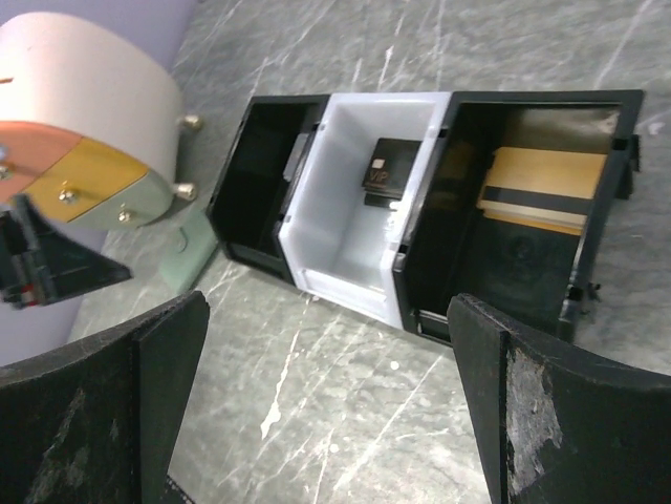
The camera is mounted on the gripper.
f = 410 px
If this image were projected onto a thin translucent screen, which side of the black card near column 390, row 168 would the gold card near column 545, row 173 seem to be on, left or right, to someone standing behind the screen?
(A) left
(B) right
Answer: A
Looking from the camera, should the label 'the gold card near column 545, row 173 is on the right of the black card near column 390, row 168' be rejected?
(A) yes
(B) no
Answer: B
